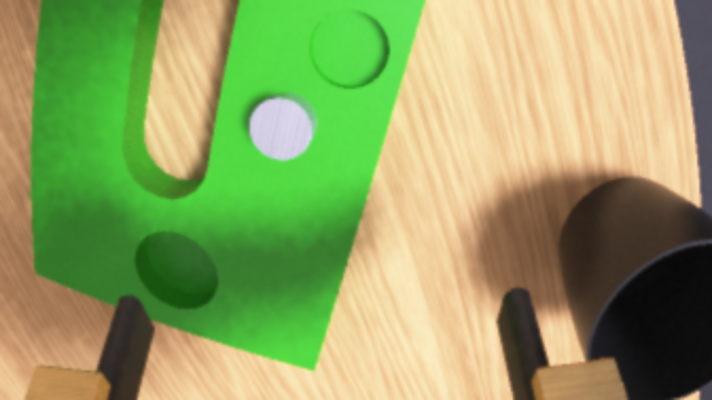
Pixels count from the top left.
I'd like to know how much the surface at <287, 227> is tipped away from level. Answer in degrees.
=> 0
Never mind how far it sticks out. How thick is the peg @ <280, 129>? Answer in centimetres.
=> 1.9
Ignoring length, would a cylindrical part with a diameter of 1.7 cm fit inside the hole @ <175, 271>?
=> Yep
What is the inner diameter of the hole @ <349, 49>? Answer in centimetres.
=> 2.4
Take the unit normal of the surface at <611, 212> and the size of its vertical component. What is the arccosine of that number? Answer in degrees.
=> 84
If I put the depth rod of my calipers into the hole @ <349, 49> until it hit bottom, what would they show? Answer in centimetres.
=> 0.5
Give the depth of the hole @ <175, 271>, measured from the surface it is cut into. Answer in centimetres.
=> 1.1
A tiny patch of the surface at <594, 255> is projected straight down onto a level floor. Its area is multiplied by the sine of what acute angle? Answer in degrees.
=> 3
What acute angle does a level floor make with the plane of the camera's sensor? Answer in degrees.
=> 25
